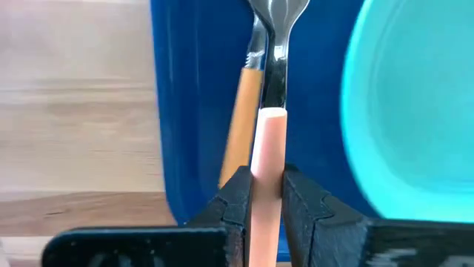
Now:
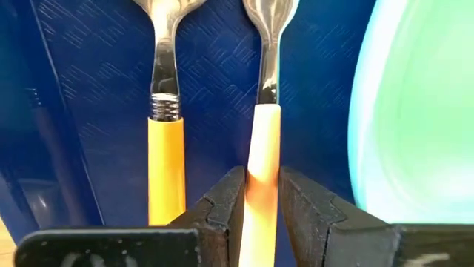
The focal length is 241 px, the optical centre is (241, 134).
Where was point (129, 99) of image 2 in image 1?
[233, 54]
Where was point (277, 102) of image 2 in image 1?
moved
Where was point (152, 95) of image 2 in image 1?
[249, 52]
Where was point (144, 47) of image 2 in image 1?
[248, 23]
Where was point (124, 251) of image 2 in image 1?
on the gripper
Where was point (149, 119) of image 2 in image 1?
[244, 67]
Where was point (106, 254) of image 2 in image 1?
on the gripper
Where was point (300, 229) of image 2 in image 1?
on the gripper
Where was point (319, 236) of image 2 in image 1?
on the gripper
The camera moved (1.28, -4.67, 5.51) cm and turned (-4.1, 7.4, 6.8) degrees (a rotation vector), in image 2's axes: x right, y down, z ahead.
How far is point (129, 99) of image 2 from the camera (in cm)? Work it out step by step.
Match in image 1: (233, 54)
Lens distortion: small
Without the rotation = (233, 54) rotated by (4.1, -7.4, -6.8) degrees = (190, 36)
Shift in y = 36 - 99 = -63 px
Pixels from centre = 36 - 134 = -98 px
Depth = (focal length × move down - pixels from centre × move ahead) / shift = (241 × (-4.67) - (-98) × 5.51) / (-63) = (-1125.47 - (-539.98)) / (-63) = -585.49 / (-63) = 9.3 cm
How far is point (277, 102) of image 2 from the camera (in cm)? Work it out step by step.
Match in image 1: it moved, so can't triangulate
Depth by eye ≈ 10.3 cm
